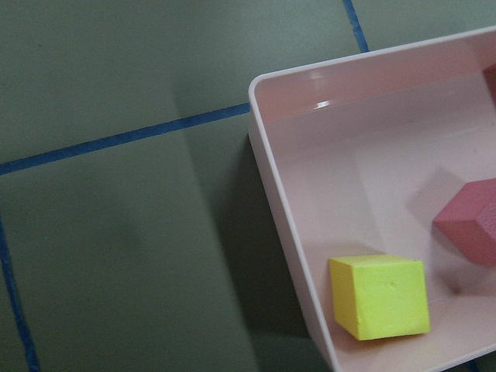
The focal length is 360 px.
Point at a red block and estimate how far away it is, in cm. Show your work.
Location: (467, 220)
Endpoints: (464, 185), (464, 254)
Apparent span = 254 - 185 = 69 px
Physical span: about 7.2 cm
Distance = focal length * physical span / apparent span = 360 * 7.2 / 69 = 37.6 cm
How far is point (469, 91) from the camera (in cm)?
39.2
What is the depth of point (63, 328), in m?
0.33
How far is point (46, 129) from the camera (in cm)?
34.6
